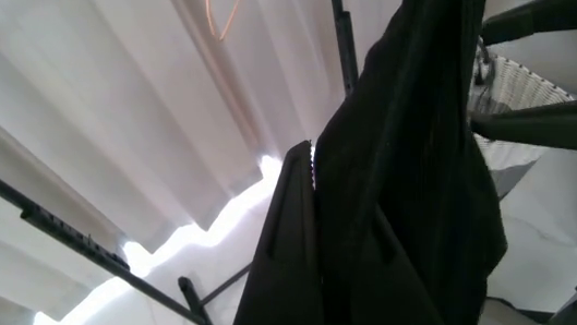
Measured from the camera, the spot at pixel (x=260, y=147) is 50 inches away.
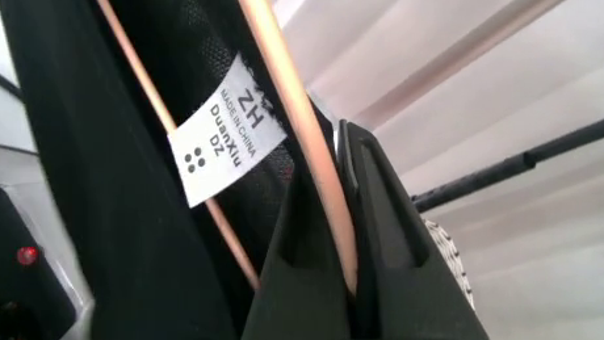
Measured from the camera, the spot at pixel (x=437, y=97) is 39 inches away.
